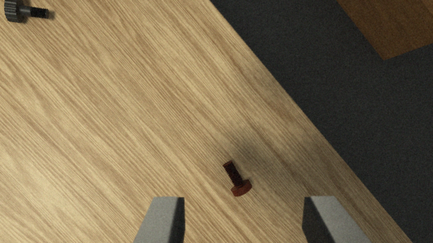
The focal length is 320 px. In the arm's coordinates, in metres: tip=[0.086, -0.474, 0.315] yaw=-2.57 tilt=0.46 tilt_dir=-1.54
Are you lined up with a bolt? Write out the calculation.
Bolt: at (237, 180)
Going straight down, the gripper lands at: (169, 169)
Error right in the picture ≈ 0.071 m
Error up in the picture ≈ -0.012 m
Picture right, in the arm's axes = (cos(yaw), sin(yaw)) = (cos(-2.57), sin(-2.57)) = (-0.841, -0.541)
Picture up, in the arm's axes = (-sin(yaw), cos(yaw)) = (0.541, -0.841)
Move = error right × picture right + error up × picture up = 0.071 × (-0.841, -0.541) + (-0.012) × (0.541, -0.841) = (-0.066, -0.028) m
New position = tip + move = (0.086, -0.474) + (-0.066, -0.028) = (0.020, -0.502) m
Length of the move = √((-0.066)² + (-0.028)²) = 0.072 m
Lined up (within 0.02 m)? 0.072 ≥ 0.02, so no
